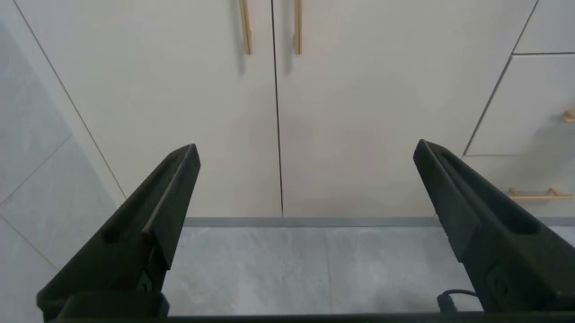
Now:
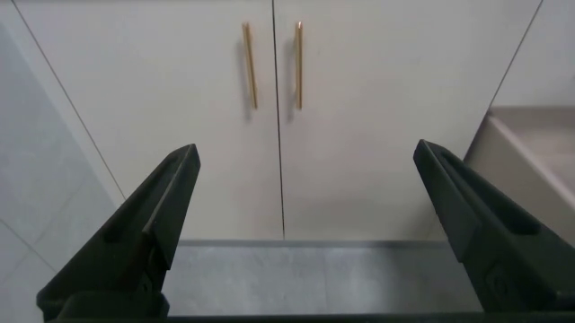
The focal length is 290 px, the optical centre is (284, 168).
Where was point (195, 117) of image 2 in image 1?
[183, 70]
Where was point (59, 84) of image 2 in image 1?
[31, 30]
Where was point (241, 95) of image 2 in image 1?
[233, 42]
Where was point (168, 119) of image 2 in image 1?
[154, 73]
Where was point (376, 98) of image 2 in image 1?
[384, 45]
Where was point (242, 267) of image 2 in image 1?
[237, 248]
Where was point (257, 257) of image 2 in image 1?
[254, 237]
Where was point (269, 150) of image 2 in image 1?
[266, 109]
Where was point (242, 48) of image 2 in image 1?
out of view
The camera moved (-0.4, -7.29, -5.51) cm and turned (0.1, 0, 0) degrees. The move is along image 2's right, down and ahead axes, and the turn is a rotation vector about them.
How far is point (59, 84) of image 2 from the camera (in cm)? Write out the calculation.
In image 1: (31, 30)
Lens distortion: too large to triangulate
Depth ~ 51.3 cm
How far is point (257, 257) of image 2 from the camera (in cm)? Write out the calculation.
In image 1: (254, 237)
Lens distortion: small
Without the rotation = (254, 237) rotated by (-0.1, 0, 0) degrees = (254, 238)
Disparity in y = 238 - 257 = -19 px
Pixels from centre = 238 - 168 = 70 px
Depth = (focal length * move down - pixels from centre * move ahead) / disparity = (290 * (-7.29) - 70 * (-5.51)) / (-19) = (-2114.1 - (-385.7)) / (-19) = -1728.4 / (-19) = 91.0 cm
